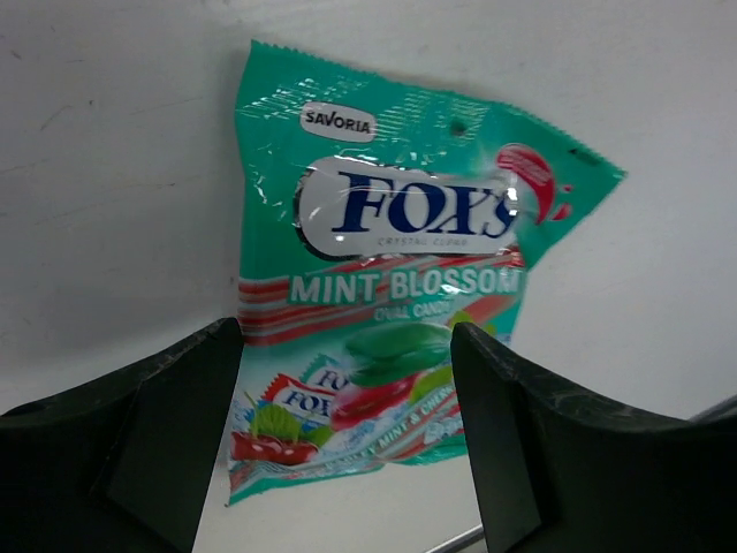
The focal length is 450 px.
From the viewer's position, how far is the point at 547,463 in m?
0.072

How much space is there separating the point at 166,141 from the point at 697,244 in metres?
0.276

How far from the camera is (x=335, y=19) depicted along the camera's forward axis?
13.6cm

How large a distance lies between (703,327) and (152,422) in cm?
33.9

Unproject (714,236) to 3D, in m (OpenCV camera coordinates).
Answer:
(0.202, -0.025, 0.255)

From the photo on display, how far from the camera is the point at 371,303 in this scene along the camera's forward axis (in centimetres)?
15.7

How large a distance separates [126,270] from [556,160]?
0.503ft

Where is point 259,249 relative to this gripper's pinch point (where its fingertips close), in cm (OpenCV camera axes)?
(-2.5, -2.6, -1.2)

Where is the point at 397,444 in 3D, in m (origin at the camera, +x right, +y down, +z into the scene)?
(0.017, 0.072, 0.200)

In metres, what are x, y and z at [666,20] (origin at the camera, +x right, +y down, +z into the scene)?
(0.121, -0.103, 0.177)

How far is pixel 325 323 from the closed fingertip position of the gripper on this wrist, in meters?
0.008

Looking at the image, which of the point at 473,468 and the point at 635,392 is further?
the point at 635,392

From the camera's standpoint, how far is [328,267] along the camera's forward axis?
0.146m

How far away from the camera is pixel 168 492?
0.097 metres

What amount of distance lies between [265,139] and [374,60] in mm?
48

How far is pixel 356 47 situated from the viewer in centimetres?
14.2

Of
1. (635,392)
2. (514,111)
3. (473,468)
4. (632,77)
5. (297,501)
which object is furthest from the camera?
(635,392)

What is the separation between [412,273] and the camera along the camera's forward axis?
0.529 feet

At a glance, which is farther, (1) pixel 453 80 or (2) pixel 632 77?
(2) pixel 632 77

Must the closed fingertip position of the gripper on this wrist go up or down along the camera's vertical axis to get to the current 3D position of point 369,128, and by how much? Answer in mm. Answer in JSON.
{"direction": "up", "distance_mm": 63}

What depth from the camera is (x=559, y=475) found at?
68mm

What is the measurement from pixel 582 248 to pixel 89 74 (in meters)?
0.211

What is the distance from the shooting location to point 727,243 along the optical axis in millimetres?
262

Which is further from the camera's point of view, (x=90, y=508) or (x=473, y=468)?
(x=473, y=468)

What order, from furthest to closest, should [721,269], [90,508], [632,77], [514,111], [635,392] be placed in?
[635,392] > [721,269] > [632,77] > [514,111] > [90,508]

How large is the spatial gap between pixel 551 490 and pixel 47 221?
148mm

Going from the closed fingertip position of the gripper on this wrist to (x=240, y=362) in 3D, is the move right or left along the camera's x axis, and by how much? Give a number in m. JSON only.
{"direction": "left", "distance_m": 0.034}
